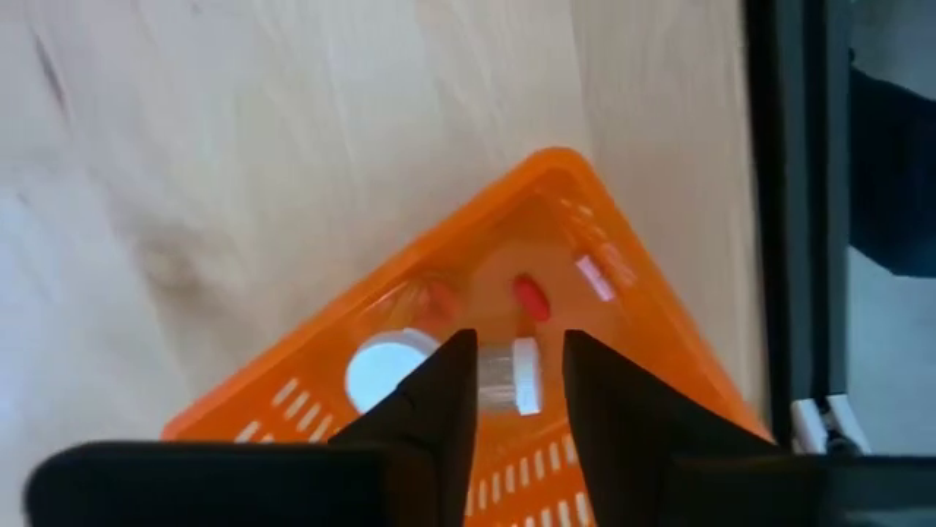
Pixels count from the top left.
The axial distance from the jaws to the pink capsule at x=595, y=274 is 6.3 cm.
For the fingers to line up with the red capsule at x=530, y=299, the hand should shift 1.1 cm right.
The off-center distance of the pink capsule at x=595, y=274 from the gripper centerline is 3.4 cm right.
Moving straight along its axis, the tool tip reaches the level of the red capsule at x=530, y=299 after 6.2 cm.
